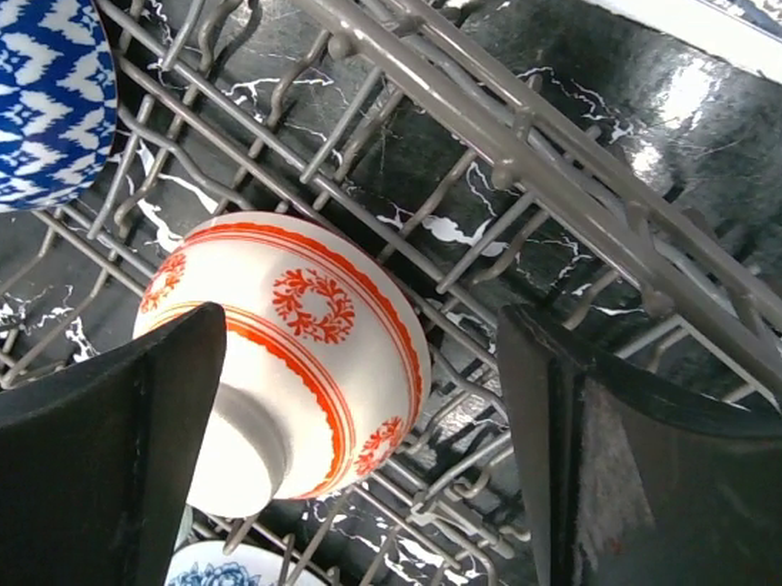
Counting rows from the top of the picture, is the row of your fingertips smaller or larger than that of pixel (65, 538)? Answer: smaller
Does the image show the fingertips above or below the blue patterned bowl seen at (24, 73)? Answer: below
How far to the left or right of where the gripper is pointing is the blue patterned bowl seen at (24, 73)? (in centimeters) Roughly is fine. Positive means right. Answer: -10
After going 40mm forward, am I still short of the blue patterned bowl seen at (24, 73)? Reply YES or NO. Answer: YES
